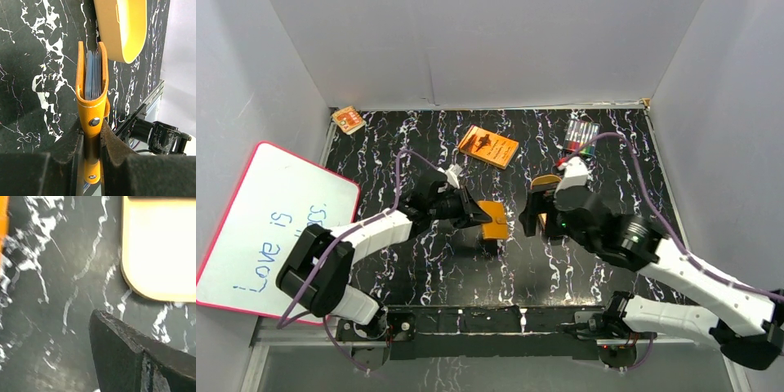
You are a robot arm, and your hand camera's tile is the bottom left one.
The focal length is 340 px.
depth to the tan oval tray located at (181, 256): 376 millimeters.
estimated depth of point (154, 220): 378 millimeters.
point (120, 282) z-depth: 376 millimeters.
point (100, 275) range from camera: 376 millimeters.
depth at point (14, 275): 376 millimeters.
